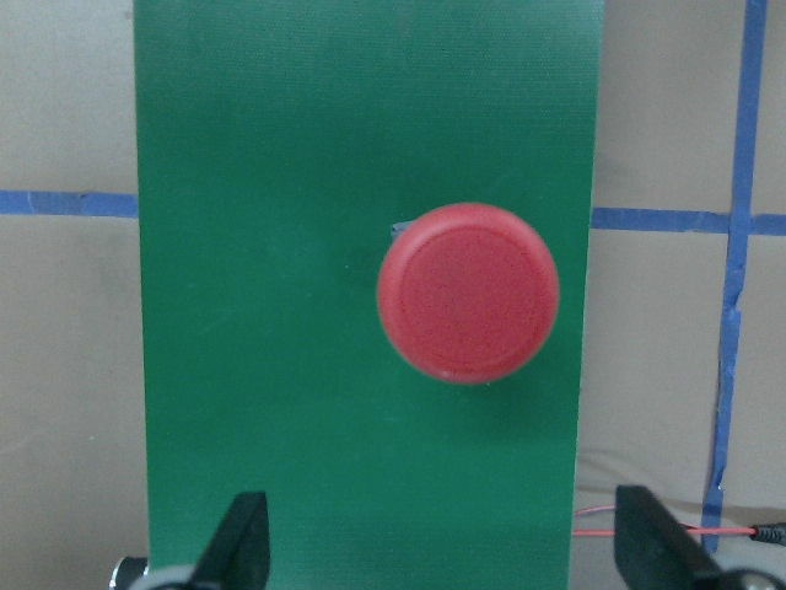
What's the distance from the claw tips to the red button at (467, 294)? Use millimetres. 59
